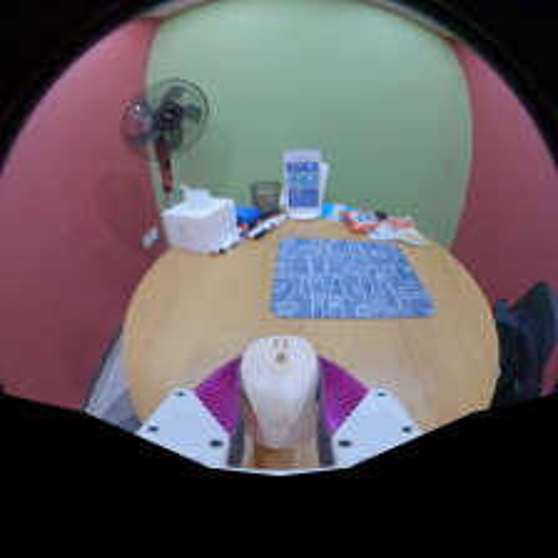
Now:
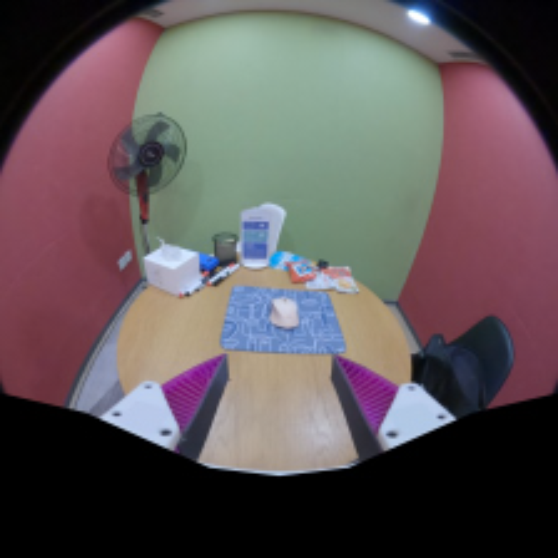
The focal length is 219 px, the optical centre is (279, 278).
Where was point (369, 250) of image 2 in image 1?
[415, 211]
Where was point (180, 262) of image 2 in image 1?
[210, 210]
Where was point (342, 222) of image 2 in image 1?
[386, 181]
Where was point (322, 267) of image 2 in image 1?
[381, 218]
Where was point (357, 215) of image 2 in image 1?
[400, 173]
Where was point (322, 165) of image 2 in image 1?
[359, 120]
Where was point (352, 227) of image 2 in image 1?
[396, 186]
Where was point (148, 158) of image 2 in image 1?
[166, 120]
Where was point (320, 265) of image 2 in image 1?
[378, 215]
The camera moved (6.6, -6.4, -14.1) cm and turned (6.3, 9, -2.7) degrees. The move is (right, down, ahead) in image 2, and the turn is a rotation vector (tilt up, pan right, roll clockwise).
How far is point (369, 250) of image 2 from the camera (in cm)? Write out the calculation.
Match in image 1: (415, 211)
Lens distortion: too large to triangulate
Estimated depth ≈ 162.6 cm
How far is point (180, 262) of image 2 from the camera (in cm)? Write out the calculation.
Match in image 1: (210, 210)
Lens distortion: too large to triangulate
Estimated depth ≈ 57.7 cm
